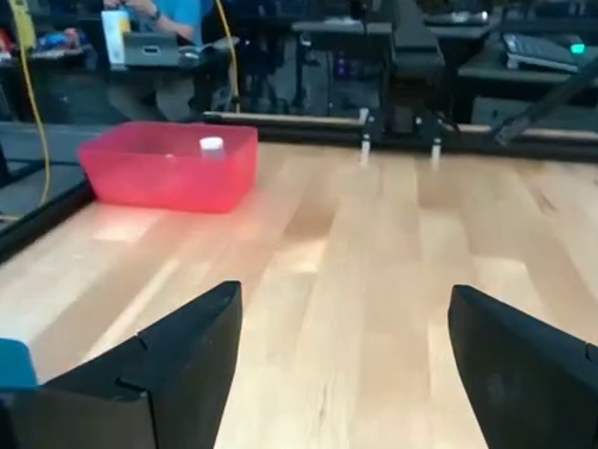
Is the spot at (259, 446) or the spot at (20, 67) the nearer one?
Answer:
the spot at (259, 446)
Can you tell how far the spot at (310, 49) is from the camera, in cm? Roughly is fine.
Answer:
around 126 centimetres
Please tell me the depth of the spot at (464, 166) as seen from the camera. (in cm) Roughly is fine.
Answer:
around 66 centimetres
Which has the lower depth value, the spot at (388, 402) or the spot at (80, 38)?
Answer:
the spot at (388, 402)
